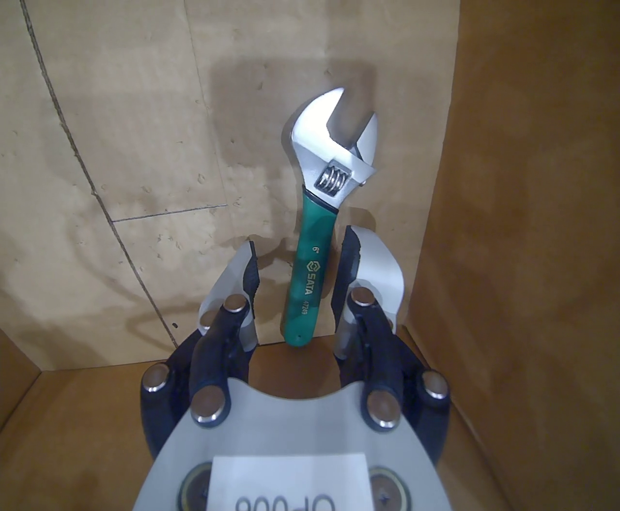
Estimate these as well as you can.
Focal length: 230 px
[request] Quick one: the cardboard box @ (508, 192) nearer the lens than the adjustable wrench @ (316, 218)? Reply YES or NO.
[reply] YES
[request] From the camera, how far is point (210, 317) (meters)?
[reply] Around 0.086 meters
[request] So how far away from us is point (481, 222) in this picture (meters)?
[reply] Around 0.098 meters
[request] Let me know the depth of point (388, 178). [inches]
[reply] Around 4.8 inches
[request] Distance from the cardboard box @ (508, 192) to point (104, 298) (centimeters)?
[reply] Around 21.5 centimeters
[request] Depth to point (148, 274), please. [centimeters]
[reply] Around 13.6 centimeters
